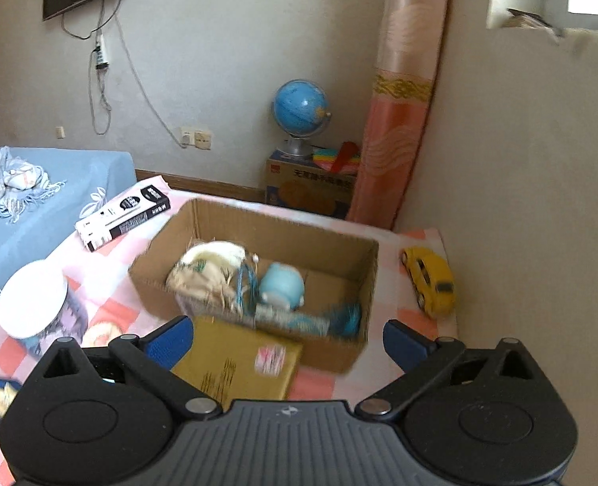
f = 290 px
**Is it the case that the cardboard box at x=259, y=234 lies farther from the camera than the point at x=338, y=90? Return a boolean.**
false

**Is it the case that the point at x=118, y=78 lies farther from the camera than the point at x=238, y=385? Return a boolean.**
true

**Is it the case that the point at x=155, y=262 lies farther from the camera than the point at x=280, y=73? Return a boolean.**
false

